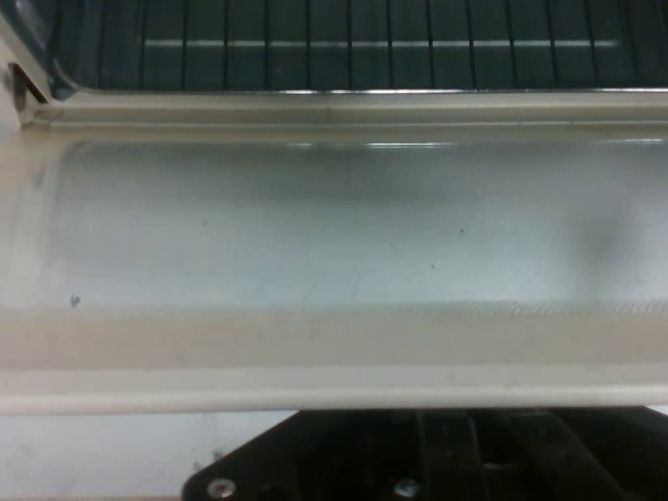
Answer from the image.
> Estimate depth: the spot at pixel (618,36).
approximately 39.1cm
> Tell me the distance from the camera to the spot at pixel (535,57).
approximately 38.5cm
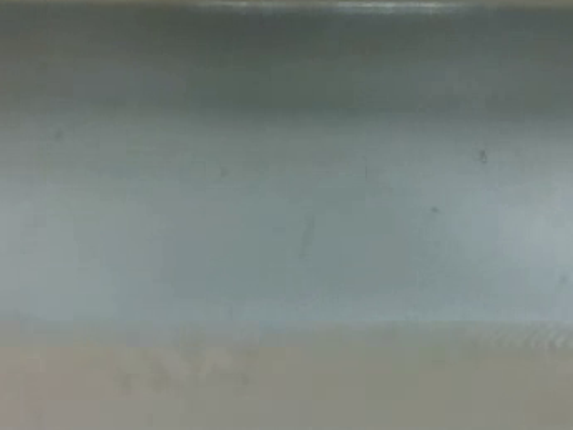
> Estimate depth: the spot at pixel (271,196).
approximately 35.6cm
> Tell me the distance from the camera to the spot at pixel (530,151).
approximately 36.7cm
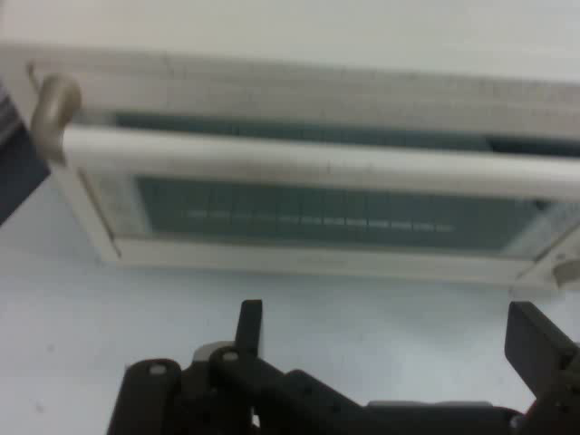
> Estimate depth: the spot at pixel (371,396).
approximately 52.0cm
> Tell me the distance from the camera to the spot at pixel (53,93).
approximately 29.7cm
